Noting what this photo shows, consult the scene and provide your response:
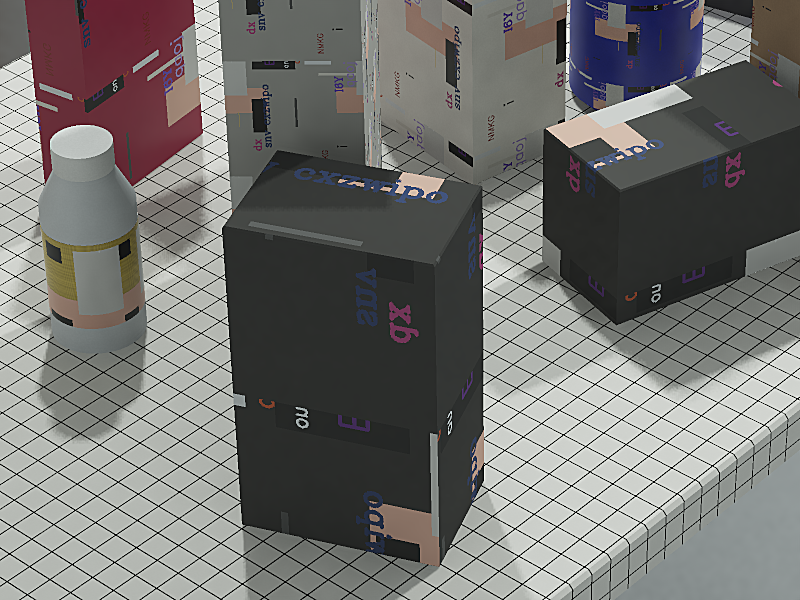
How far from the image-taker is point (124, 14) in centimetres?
148.3

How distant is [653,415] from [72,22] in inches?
13.96

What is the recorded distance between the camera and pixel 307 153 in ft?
4.204

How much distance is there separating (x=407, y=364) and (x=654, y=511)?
0.521 feet

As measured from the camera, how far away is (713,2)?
1679mm

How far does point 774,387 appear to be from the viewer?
1.385 meters

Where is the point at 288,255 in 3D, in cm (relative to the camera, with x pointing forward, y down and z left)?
(121.1, -1.9, 4.7)

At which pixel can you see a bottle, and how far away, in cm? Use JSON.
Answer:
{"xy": [91, 245], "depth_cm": 138.1}

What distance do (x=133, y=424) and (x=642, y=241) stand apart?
26.2 centimetres

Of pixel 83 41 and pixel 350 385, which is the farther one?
pixel 83 41

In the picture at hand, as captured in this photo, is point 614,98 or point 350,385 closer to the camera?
point 350,385

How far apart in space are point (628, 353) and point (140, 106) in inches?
11.81

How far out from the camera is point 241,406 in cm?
126.8

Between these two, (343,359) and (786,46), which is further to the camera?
(786,46)

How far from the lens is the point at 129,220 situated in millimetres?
1388

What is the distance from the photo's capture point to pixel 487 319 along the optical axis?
1435 millimetres

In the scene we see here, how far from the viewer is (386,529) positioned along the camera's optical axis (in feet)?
4.201

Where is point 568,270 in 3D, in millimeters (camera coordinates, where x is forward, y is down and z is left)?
(1453, -15, -85)
